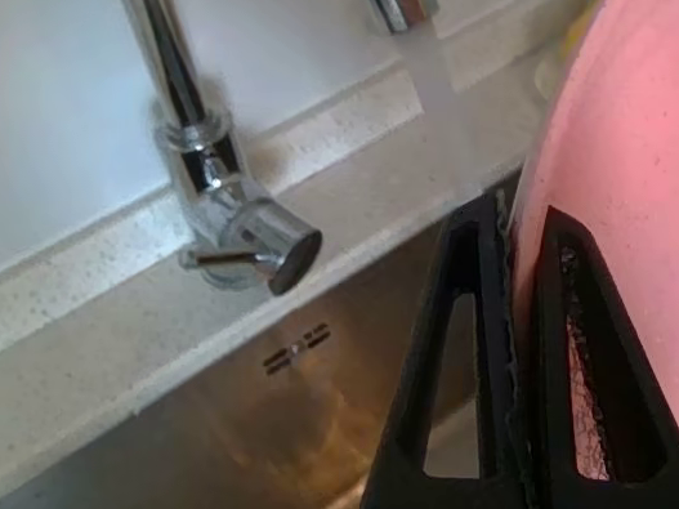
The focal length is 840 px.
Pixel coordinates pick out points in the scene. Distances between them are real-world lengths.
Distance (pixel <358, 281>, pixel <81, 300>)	6.9 in.
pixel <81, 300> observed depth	21.5 in.
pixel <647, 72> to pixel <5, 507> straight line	17.0 in.
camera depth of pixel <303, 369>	21.7 in.
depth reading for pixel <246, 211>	18.9 in.
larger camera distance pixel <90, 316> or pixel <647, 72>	Pixel <90, 316>.
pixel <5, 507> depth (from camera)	18.6 in.
